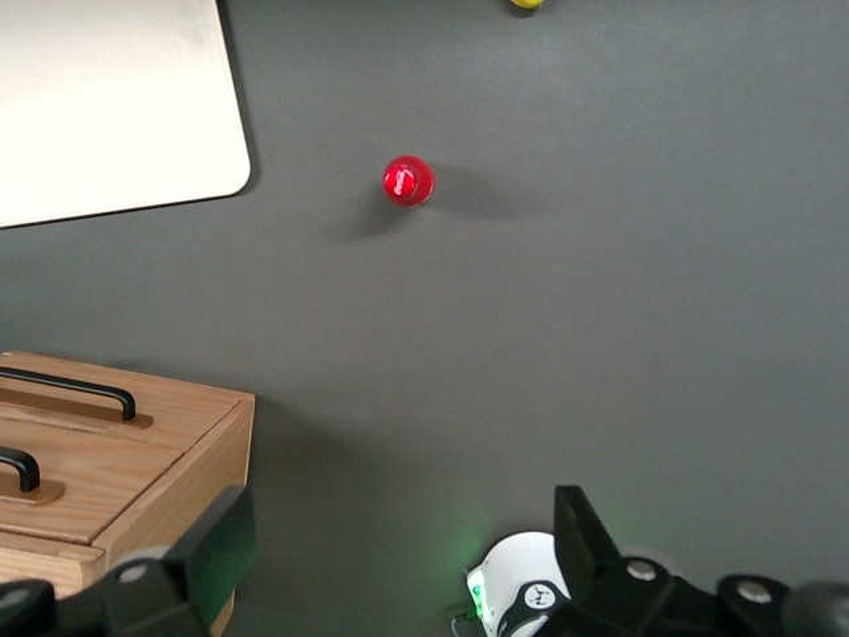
In the gripper's forward direction, the gap from the tips to the handle located at (19, 458) measures 263 millimeters.
Relative to the gripper, the handle located at (19, 458) is on the left.
